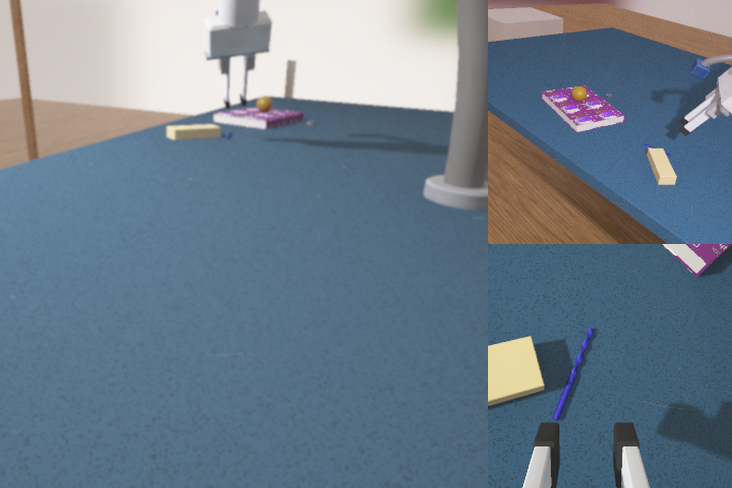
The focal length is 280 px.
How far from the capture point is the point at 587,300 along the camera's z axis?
0.709ft

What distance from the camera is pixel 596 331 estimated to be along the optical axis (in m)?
0.212

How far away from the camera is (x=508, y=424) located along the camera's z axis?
7.18 inches

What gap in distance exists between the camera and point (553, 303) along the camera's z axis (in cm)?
20.9

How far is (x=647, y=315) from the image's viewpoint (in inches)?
8.89

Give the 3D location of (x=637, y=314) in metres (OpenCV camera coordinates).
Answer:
(0.022, -0.041, 0.224)

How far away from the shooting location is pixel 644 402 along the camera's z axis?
0.208 m

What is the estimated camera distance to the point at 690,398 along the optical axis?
21.8cm

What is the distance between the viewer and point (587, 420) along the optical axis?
0.641 feet

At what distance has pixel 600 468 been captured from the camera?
0.191 metres
